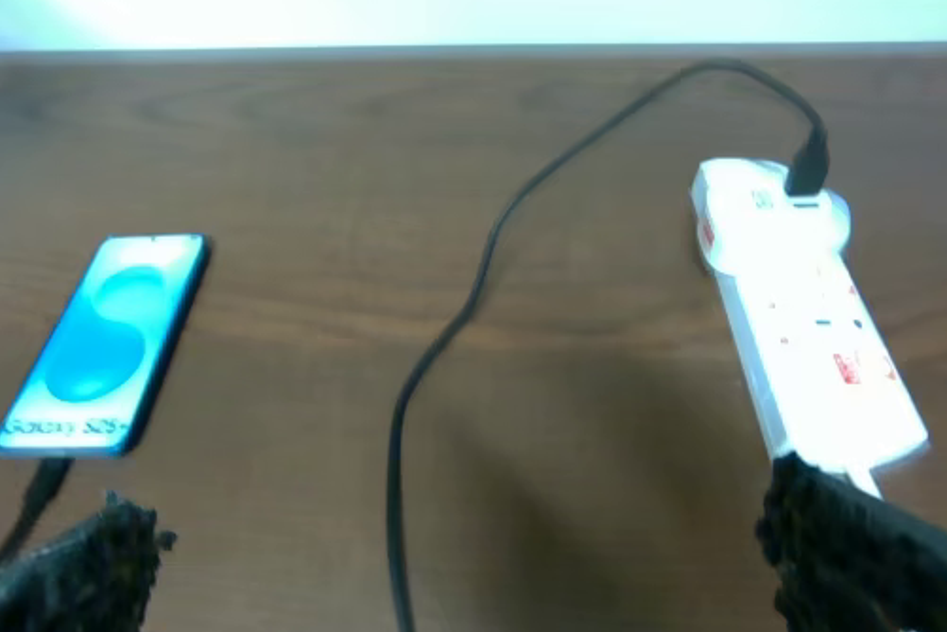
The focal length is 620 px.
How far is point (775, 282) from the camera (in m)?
0.317
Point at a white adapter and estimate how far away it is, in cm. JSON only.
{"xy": [836, 409], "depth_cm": 27.4}
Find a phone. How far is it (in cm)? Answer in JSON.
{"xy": [84, 403], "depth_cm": 32.2}
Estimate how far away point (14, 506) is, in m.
0.296
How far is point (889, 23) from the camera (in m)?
0.509
